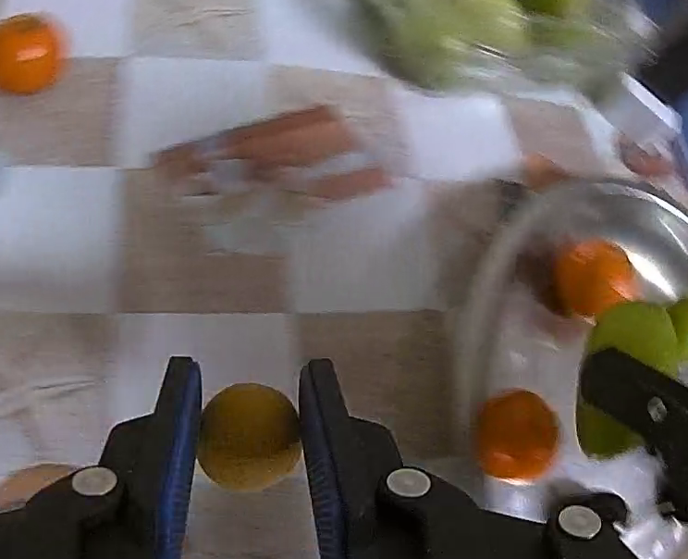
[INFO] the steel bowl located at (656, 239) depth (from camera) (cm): 27.9
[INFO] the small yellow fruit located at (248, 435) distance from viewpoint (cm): 11.8
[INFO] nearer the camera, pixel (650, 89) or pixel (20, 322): pixel (20, 322)
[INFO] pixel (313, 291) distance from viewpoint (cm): 22.1
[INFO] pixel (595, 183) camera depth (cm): 25.1
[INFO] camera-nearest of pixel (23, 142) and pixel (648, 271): pixel (23, 142)
